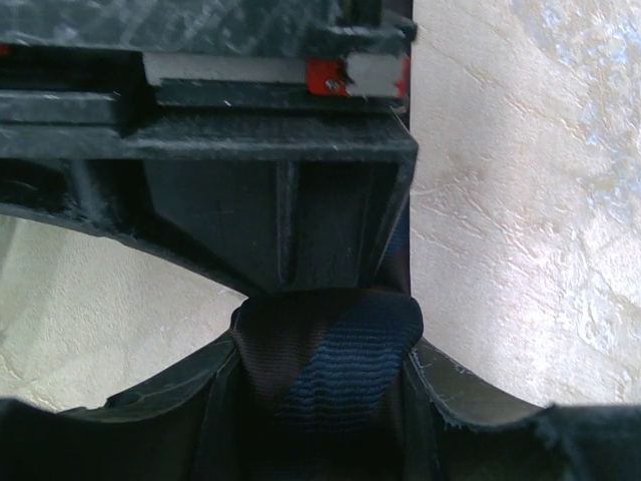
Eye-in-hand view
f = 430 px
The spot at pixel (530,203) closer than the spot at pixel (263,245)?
no
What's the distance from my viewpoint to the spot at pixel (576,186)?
~16.0 centimetres
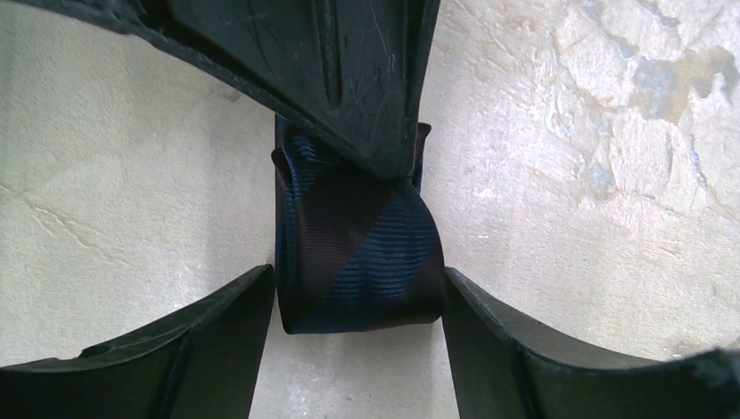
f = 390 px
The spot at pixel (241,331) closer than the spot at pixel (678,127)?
yes
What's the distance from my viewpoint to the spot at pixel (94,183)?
~14.7 centimetres
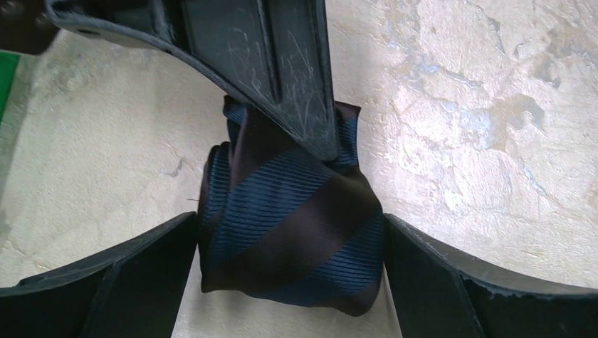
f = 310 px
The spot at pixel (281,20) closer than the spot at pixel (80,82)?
yes
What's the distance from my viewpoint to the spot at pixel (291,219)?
~11.2 centimetres
